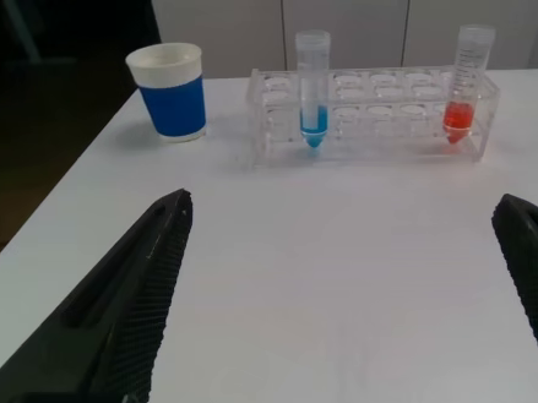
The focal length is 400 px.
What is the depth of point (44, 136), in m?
2.08
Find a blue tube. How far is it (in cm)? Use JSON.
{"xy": [313, 92], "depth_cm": 37.8}
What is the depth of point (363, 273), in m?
0.30
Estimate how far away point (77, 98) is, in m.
2.42
